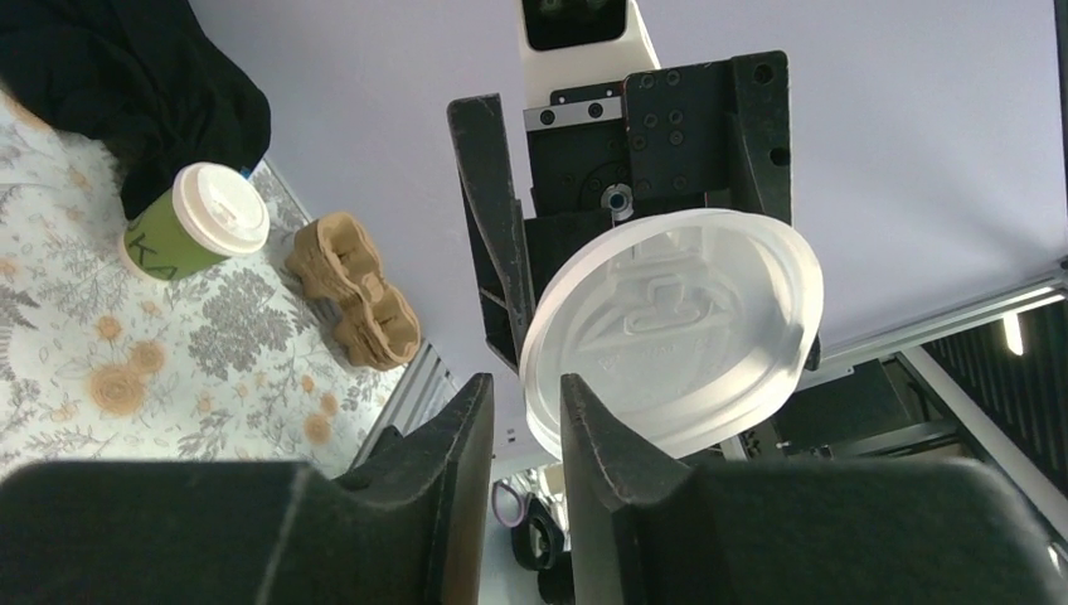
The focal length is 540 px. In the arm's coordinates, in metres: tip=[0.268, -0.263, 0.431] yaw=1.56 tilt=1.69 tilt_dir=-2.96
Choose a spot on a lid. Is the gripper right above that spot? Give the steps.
Lid: pixel (680, 308)
Where the gripper would land: left of the picture
Offset right in the picture ≈ 0.013 m
Offset up in the picture ≈ 0.016 m
Picture right, in the arm's axes = (cos(yaw), sin(yaw)) = (cos(1.56), sin(1.56)) = (0.011, 1.000)
Picture up, in the arm's axes = (-sin(yaw), cos(yaw)) = (-1.000, 0.011)
Move = offset right × picture right + offset up × picture up = 0.013 × (0.011, 1.000) + 0.016 × (-1.000, 0.011) = (-0.016, 0.013) m
Target = tip + move = (0.268, -0.263) + (-0.016, 0.013) = (0.252, -0.250) m
Distance to move = √((-0.016)² + 0.013²) = 0.021 m
Lined up (within 0.02 m)? 0.021 ≥ 0.02, so no
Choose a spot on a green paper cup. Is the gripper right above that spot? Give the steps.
Green paper cup: pixel (202, 226)
Where the gripper would land: left of the picture
Offset right in the picture ≈ -0.042 m, ignoring height (the point only appears right of the landing spot because of the viewpoint)
Offset up in the picture ≈ 0.303 m
Picture right, in the arm's axes = (cos(yaw), sin(yaw)) = (cos(1.56), sin(1.56)) = (0.011, 1.000)
Picture up, in the arm's axes = (-sin(yaw), cos(yaw)) = (-1.000, 0.011)
Move = offset right × picture right + offset up × picture up = -0.042 × (0.011, 1.000) + 0.303 × (-1.000, 0.011) = (-0.303, -0.039) m
Target = tip + move = (0.268, -0.263) + (-0.303, -0.039) = (-0.035, -0.302) m
Distance to move = √((-0.303)² + (-0.039)²) = 0.305 m
Lined up (within 0.02 m)? 0.305 ≥ 0.02, so no
